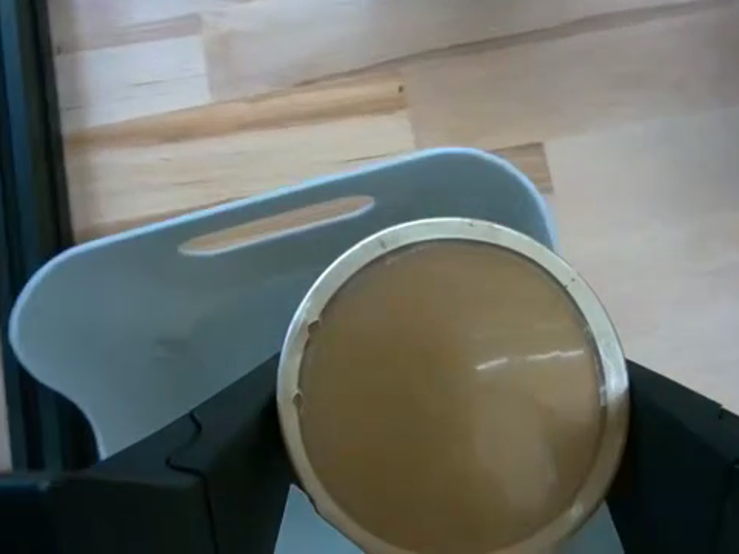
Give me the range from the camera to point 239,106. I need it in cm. Roughly 21.8cm.
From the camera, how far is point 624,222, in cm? Roughly 20.0cm.
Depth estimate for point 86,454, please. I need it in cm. Roughly 19.7cm.
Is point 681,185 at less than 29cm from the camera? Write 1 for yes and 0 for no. 1
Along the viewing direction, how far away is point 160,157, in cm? Roughly 21.8cm.
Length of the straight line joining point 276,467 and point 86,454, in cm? Roughly 15.1cm.
